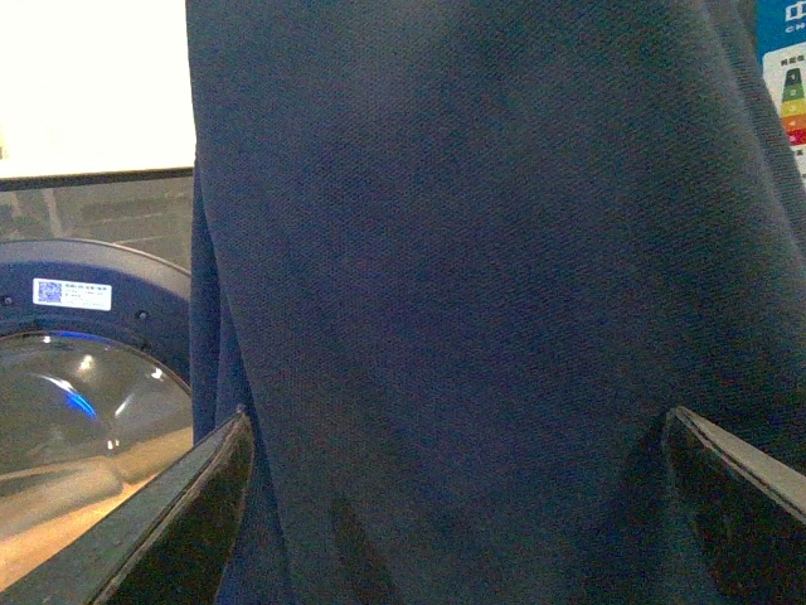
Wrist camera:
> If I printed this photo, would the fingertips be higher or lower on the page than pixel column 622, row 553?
The fingertips are higher in the photo.
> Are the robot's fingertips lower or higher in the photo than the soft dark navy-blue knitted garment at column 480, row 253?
In the photo, the robot's fingertips appear lower than the soft dark navy-blue knitted garment at column 480, row 253.
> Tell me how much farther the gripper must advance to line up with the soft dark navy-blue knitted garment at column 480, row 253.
2.3 centimetres along the approach axis.
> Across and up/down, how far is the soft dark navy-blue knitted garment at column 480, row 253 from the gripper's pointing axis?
The gripper should go 0.9 centimetres right and 2.6 centimetres up.
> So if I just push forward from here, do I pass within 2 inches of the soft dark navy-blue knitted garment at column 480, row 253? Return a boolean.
true
